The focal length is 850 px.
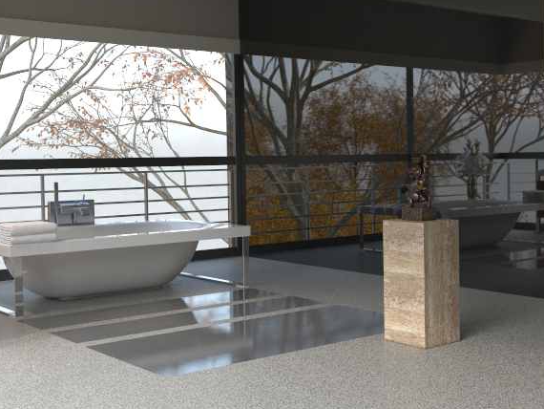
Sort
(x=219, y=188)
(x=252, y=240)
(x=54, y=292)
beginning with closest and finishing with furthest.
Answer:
(x=54, y=292), (x=252, y=240), (x=219, y=188)

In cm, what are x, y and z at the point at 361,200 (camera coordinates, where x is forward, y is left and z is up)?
(767, -81, 4)

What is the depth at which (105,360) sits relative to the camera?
464 cm

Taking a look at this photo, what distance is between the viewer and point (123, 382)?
13.7 ft

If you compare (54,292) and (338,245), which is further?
(338,245)

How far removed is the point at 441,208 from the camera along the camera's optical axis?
6.86 metres

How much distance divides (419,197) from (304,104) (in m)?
3.65

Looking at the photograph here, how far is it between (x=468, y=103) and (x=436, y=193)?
803 millimetres

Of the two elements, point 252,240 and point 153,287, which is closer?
point 153,287

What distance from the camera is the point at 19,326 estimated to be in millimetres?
5691

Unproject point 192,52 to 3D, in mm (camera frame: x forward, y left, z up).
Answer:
(11060, 1024, 1973)

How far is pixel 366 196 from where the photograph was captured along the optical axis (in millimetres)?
7599

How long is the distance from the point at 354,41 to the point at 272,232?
2259 mm

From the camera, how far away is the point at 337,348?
4.73 meters

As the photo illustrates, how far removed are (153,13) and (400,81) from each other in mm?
2795

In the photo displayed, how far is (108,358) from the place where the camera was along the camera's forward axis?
468cm

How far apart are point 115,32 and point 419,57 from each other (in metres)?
3.08

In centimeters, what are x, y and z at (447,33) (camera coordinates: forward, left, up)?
(671, -141, 138)

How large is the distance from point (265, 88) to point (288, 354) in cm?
462

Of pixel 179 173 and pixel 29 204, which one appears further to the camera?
pixel 179 173

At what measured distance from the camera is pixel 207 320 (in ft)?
18.6

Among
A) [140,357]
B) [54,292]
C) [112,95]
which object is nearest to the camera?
[140,357]

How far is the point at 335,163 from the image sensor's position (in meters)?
7.94
